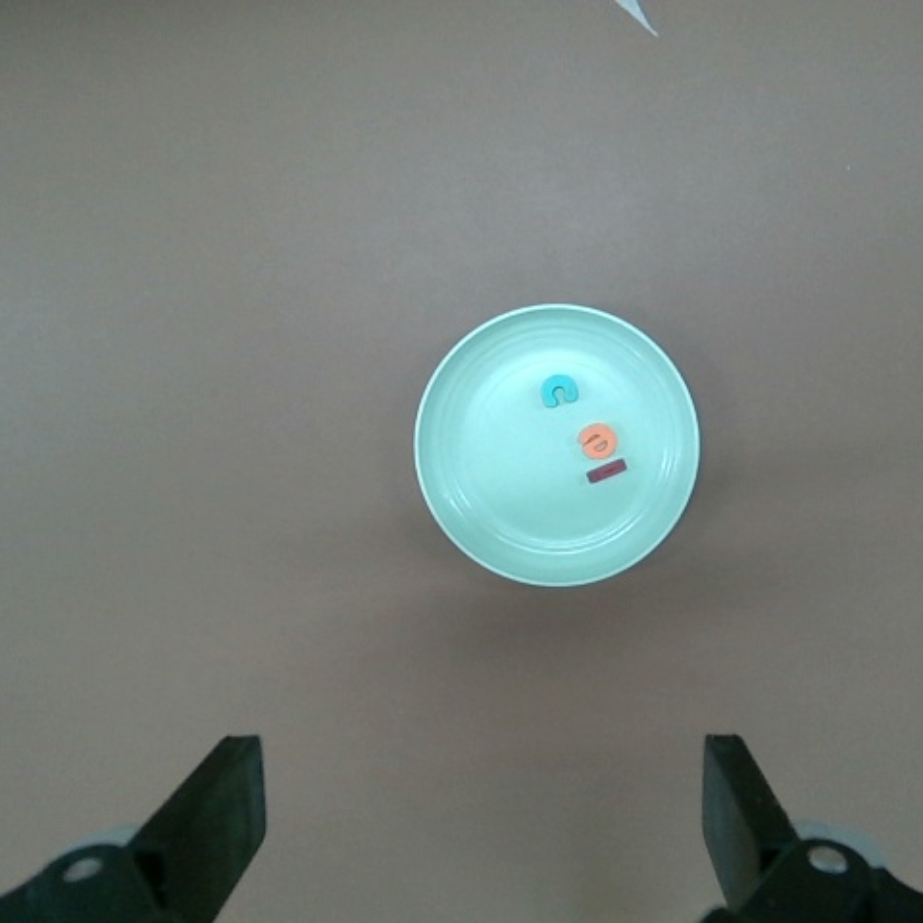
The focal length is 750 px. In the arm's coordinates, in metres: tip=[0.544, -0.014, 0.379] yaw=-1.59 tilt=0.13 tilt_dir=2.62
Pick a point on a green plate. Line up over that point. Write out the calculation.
Green plate: at (554, 510)
Going straight down, the gripper lands at: (552, 448)
Gap right in the image: about 0.001 m
Gap up in the image: about -0.045 m
Image right, in the arm's axes = (cos(yaw), sin(yaw)) = (cos(-1.59), sin(-1.59)) = (-0.019, -1.000)
Image up, in the arm's axes = (-sin(yaw), cos(yaw)) = (1.000, -0.019)
Move = gap right * image right + gap up * image up = 0.001 * (-0.019, -1.000) + (-0.045) * (1.000, -0.019) = (-0.045, 0.000) m
New position = tip + move = (0.544, -0.014) + (-0.045, 0.000) = (0.499, -0.014) m
Length of the move = sqrt((-0.045)^2 + 0.000^2) = 0.045 m
Lined up before the move (within 0.02 m)? 0.045 >= 0.02, so no
